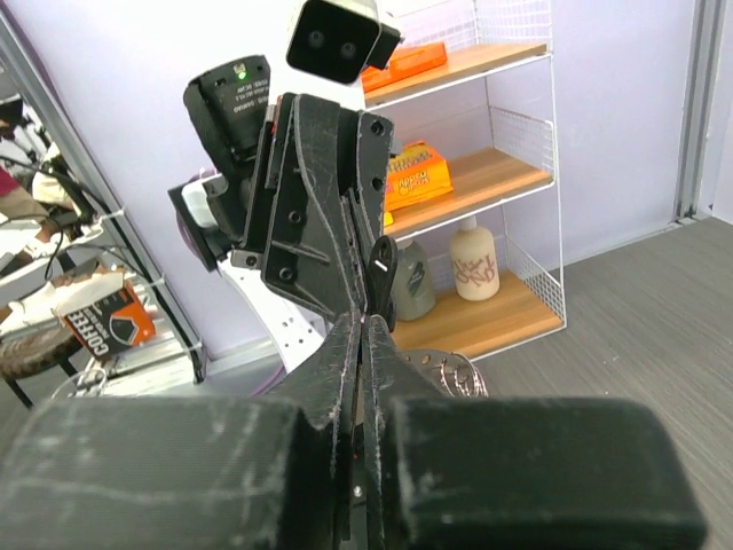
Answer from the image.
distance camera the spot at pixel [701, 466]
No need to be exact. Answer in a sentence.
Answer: That's 32 millimetres.
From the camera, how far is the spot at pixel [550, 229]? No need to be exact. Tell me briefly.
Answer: Estimated at 833 millimetres.
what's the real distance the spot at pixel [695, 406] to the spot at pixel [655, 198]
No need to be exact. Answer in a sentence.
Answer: My estimate is 508 millimetres.
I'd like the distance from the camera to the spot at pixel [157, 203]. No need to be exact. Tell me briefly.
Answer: Maybe 720 millimetres.
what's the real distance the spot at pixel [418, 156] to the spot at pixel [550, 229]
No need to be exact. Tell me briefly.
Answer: Roughly 354 millimetres.
